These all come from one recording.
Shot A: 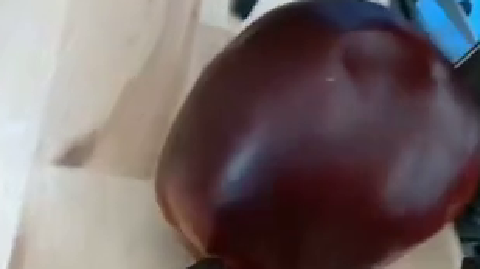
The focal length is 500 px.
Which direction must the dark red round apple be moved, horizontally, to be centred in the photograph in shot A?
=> left
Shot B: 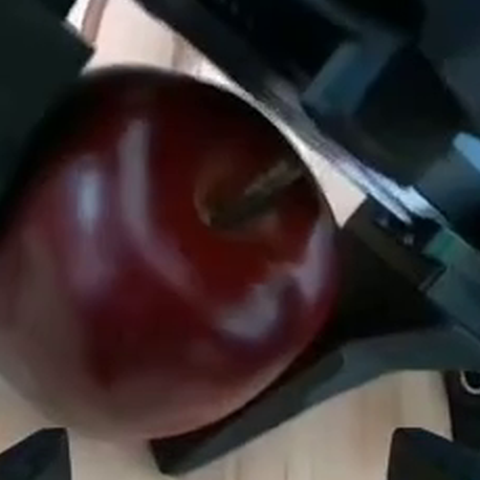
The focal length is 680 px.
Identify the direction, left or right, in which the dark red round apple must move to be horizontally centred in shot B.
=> right
